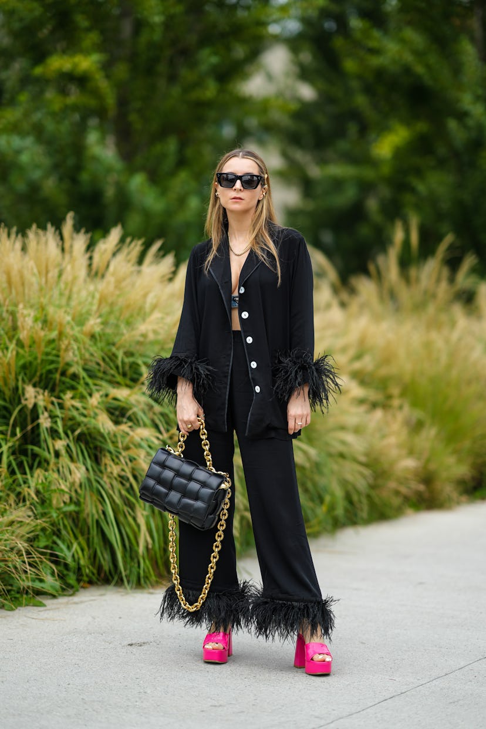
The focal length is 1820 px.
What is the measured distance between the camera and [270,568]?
703 cm

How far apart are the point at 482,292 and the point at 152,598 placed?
11.2m

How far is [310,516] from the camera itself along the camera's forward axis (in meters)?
12.0

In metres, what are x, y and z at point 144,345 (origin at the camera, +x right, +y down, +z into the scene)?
(-0.61, -0.12, 11.20)

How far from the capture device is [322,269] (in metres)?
23.6

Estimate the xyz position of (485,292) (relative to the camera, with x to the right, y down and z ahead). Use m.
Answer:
(2.64, -0.79, 19.80)

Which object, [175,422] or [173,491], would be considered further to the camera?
[175,422]

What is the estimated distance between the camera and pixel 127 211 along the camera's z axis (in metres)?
19.8

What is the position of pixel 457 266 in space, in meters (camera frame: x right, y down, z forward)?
(2.98, -1.36, 25.23)

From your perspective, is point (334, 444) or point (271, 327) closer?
point (271, 327)

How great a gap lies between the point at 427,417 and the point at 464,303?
26.4 ft

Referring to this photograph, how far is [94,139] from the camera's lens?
2002 centimetres

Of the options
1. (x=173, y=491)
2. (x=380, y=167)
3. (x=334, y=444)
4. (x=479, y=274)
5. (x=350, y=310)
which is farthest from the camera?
(x=380, y=167)

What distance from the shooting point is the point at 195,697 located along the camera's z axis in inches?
252

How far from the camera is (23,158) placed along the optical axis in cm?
1861

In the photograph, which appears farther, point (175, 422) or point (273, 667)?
point (175, 422)

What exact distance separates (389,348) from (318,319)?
76 centimetres

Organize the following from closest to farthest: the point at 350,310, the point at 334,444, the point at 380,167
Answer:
the point at 334,444, the point at 350,310, the point at 380,167

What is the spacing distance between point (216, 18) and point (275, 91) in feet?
56.5

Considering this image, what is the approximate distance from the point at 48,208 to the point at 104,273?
265 inches

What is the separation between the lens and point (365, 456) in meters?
13.4

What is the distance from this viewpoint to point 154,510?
31.6ft

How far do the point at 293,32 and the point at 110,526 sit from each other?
83.7 ft
